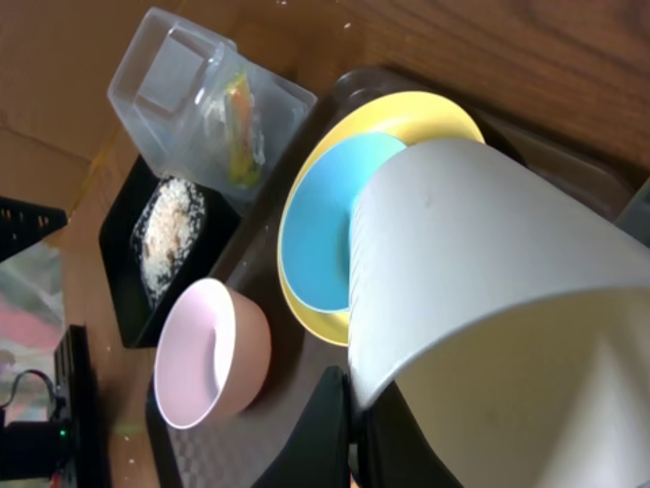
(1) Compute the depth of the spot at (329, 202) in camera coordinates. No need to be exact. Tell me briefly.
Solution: Close to 331 millimetres.
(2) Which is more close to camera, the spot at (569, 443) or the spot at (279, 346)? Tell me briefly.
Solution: the spot at (569, 443)
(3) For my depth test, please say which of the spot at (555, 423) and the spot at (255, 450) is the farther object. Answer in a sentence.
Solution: The spot at (255, 450), it's more distant.
